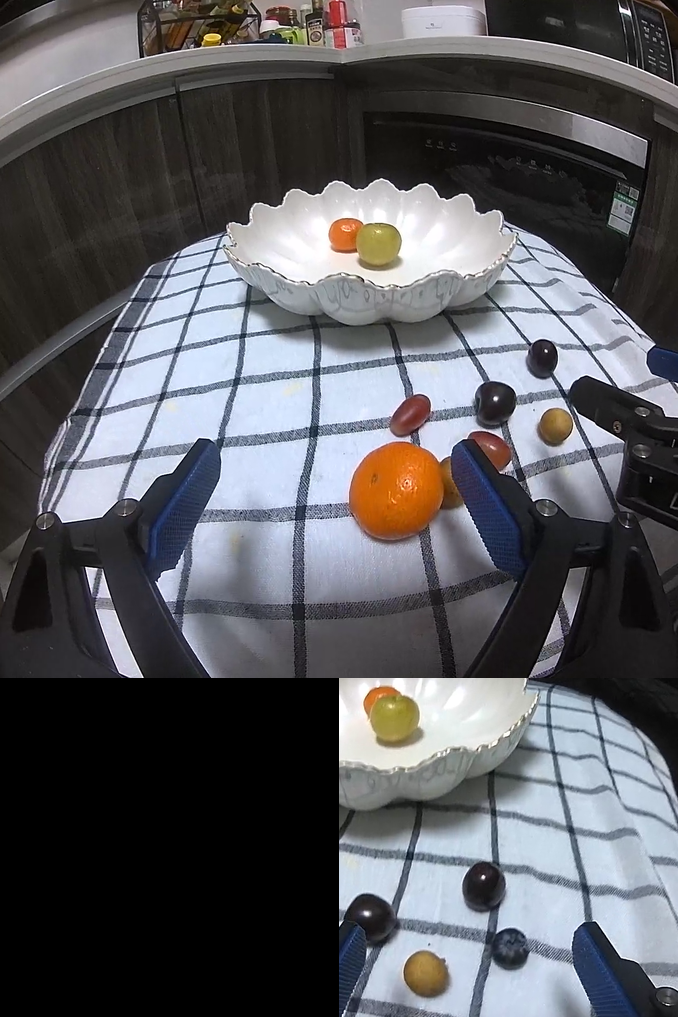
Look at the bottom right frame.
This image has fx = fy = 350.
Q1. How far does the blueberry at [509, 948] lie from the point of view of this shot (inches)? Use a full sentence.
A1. The camera sees the blueberry at [509, 948] at a depth of 6.7 inches.

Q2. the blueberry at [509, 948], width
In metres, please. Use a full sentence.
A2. The real width of the blueberry at [509, 948] is roughly 0.019 metres.

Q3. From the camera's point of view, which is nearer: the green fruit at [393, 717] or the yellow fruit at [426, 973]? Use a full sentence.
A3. When the green fruit at [393, 717] and the yellow fruit at [426, 973] are compared by distance to the camera, the closer is the yellow fruit.

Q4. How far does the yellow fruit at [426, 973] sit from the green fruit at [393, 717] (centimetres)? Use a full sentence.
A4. The actual distance between the green fruit at [393, 717] and the yellow fruit at [426, 973] is close to 23.1 centimetres.

